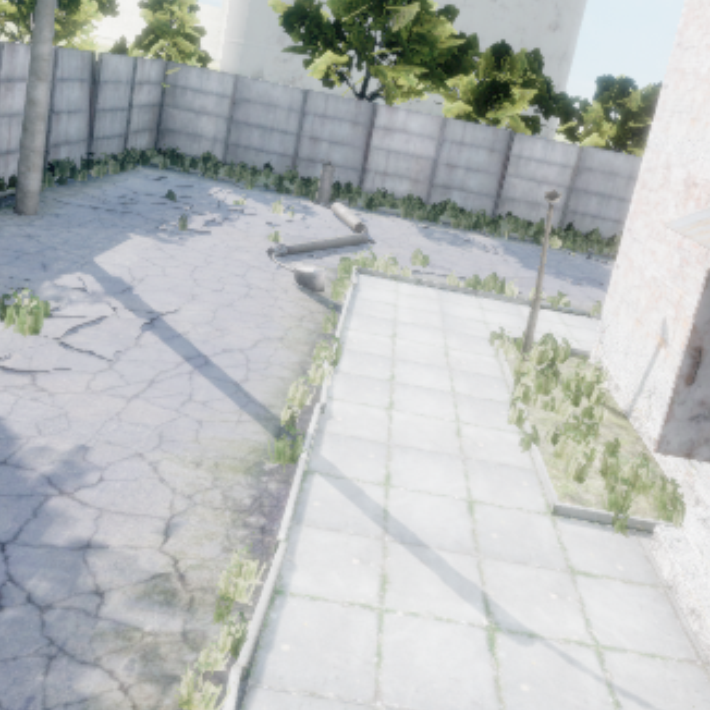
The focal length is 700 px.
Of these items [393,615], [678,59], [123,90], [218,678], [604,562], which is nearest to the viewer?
[218,678]

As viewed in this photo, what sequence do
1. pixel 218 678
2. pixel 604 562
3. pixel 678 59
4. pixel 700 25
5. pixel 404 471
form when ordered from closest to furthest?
pixel 218 678 → pixel 604 562 → pixel 404 471 → pixel 700 25 → pixel 678 59

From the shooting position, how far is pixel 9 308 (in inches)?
423

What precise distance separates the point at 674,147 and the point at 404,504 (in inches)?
299

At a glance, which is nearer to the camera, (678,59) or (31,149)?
(678,59)

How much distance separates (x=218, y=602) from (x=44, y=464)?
2806 millimetres

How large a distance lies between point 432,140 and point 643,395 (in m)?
19.2

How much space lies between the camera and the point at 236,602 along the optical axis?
6647 mm

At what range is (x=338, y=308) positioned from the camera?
1432 cm

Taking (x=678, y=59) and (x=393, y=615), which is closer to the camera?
(x=393, y=615)

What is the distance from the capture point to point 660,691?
21.2ft

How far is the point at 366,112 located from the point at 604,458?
21269 mm

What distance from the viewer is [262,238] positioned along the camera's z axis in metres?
18.5

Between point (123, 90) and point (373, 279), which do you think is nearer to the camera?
point (373, 279)

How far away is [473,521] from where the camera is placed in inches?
327

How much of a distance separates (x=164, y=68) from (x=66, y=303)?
61.8 feet

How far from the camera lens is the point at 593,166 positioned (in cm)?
2766

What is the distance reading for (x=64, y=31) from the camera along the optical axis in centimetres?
2424

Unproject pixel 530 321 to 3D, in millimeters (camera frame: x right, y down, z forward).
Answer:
(3301, -688, 12886)

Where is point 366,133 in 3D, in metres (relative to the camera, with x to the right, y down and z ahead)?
(0.52, -9.23, 27.76)

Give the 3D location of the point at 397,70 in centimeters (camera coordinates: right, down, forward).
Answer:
(179, -1191, 2745)

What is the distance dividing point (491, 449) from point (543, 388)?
2.51m

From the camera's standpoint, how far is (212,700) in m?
5.58
